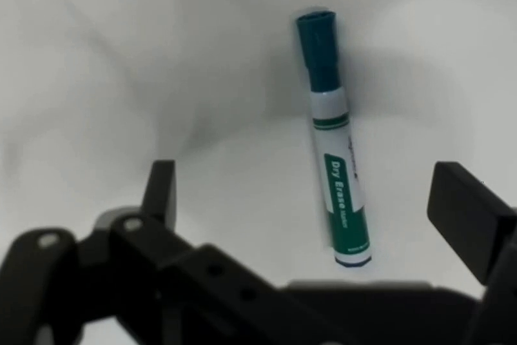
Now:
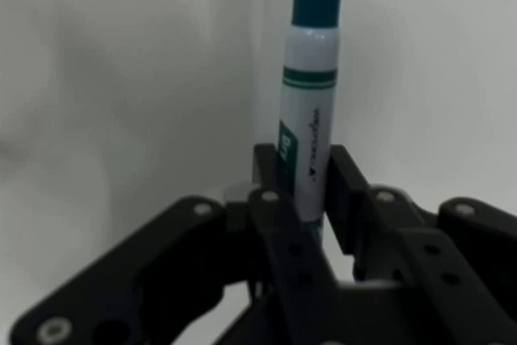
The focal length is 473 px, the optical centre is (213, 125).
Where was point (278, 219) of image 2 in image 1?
on the gripper
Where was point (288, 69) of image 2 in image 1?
moved
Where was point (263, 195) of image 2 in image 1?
on the gripper
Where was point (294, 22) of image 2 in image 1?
moved
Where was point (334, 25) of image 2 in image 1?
moved
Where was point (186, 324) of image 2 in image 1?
on the gripper
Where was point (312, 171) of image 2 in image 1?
moved
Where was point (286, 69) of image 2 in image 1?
moved
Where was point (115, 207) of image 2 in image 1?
out of view
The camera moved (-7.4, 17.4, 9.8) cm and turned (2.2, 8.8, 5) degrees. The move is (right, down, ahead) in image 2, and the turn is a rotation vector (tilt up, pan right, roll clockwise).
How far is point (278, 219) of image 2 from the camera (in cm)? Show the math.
In image 1: it moves with the camera, so can't triangulate
Depth by eye ≈ 11.7 cm
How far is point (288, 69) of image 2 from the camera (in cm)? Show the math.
In image 1: it moved, so can't triangulate
Depth by eye ≈ 14.5 cm
